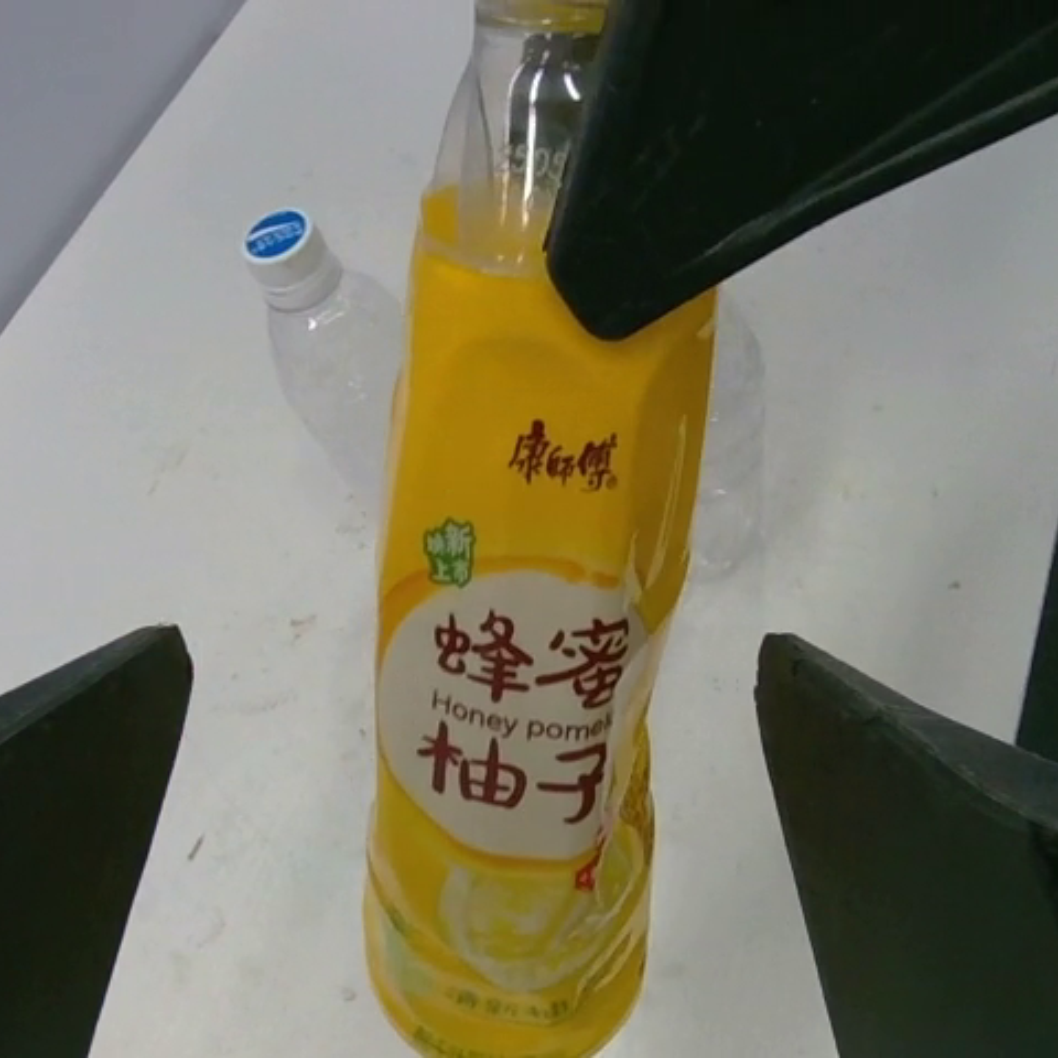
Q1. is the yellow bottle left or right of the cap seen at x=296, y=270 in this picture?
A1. right

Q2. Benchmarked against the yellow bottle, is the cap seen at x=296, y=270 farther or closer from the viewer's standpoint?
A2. farther

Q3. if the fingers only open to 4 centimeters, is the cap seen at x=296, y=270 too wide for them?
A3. No

